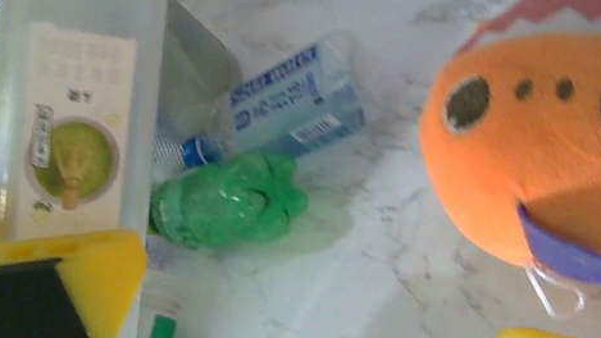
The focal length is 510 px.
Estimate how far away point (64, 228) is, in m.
0.165
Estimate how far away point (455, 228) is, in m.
0.272
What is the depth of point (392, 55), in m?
0.363
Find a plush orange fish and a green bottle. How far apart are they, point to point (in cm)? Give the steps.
Plush orange fish: pixel (536, 118), depth ~ 17.5 cm
Green bottle: pixel (242, 199), depth ~ 31.6 cm
Offset across the image ~ 10.9 cm
Depth offset = 31.6 - 17.5 = 14.1 cm
Distance = sqrt(offset across the image**2 + depth offset**2) = sqrt(10.9**2 + 14.1**2) = 17.8 cm
